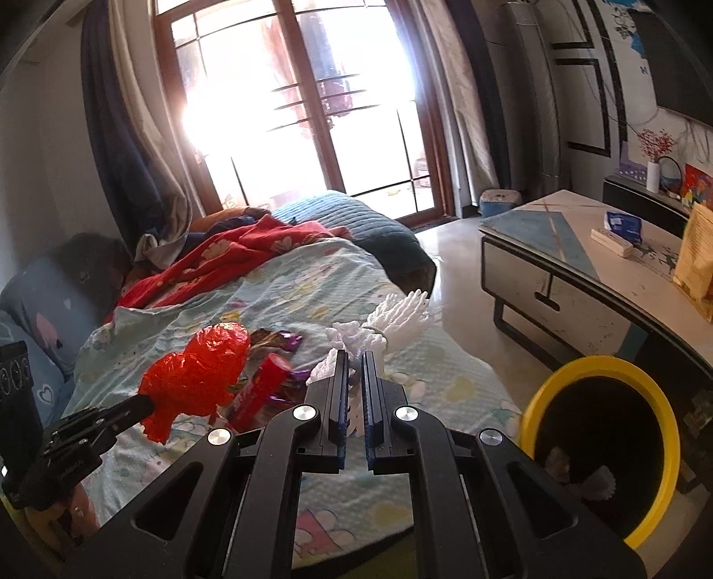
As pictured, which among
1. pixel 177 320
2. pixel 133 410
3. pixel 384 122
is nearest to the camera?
pixel 133 410

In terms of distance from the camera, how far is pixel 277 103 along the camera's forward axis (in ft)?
4.516

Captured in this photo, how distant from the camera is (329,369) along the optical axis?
0.137 m

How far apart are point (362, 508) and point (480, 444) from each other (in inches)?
6.93

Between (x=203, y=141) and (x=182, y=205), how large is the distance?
544mm

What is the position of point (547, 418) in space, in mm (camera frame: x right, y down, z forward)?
(228, 149, 238)

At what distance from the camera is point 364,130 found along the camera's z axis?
1.642 m

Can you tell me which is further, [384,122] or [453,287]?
[384,122]

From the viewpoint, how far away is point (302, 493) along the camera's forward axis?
18.9 cm

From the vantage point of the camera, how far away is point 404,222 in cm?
204.4

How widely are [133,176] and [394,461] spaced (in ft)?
5.009

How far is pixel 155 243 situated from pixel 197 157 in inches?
25.70

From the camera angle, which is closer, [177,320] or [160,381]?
[160,381]

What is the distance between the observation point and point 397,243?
2.817 feet

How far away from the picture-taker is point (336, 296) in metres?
0.439

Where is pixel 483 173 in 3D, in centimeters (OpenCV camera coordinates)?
(91.8, -85.0, 165.9)

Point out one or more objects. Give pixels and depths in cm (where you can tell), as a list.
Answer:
- yellow-rimmed bin (597, 450)
- low table (579, 250): 59.8 cm
- red tube-shaped packet (258, 392): 25.6 cm
- white foam fruit net (392, 323)

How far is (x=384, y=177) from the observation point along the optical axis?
1859mm
